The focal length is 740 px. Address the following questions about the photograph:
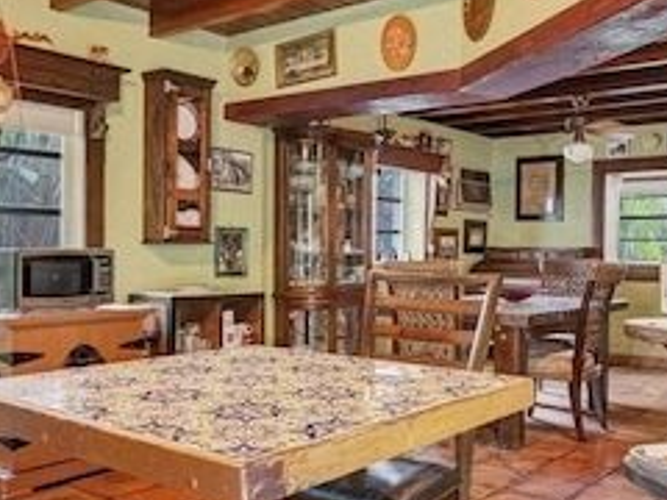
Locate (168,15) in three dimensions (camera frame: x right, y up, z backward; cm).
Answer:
(-94, 135, -421)

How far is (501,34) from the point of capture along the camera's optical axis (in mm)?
3378

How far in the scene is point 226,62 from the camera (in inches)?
187

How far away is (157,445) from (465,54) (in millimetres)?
3030

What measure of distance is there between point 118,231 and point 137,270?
0.25m

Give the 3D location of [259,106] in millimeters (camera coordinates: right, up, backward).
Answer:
(-453, 899, -4599)

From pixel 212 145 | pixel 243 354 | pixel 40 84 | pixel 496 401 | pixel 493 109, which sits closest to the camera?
pixel 496 401

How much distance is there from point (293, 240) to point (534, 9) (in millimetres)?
2435

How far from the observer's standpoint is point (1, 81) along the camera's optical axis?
11.1ft

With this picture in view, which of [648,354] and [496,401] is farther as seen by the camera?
[648,354]

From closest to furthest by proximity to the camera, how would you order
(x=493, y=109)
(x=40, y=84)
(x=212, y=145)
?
(x=40, y=84), (x=212, y=145), (x=493, y=109)

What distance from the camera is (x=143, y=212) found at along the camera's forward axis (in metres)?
4.24

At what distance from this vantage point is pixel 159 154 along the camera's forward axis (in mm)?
4245

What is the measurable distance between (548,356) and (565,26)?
242 centimetres

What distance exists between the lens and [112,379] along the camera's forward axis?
1.77 meters

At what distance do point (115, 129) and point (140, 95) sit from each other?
266 mm

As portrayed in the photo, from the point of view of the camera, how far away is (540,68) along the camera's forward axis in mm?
3264

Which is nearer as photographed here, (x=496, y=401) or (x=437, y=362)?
(x=496, y=401)

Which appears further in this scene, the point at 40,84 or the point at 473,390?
the point at 40,84

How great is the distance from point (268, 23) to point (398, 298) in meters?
2.67

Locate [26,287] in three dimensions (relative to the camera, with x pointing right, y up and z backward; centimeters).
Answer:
(-140, -17, -342)

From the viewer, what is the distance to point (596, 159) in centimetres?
711

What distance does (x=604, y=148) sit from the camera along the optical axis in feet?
22.9
